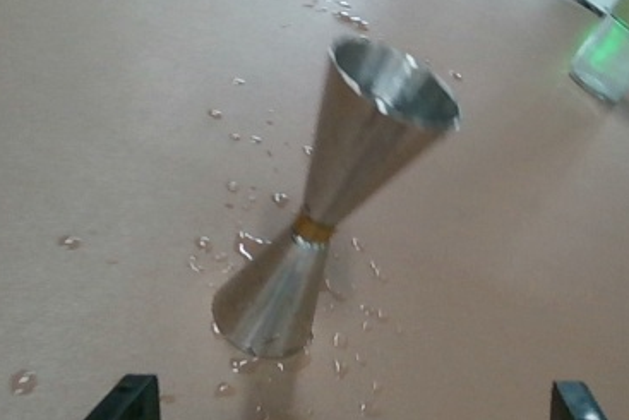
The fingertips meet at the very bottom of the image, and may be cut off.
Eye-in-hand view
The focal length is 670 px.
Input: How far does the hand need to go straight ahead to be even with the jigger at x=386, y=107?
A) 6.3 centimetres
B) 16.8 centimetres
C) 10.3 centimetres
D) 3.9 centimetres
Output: D
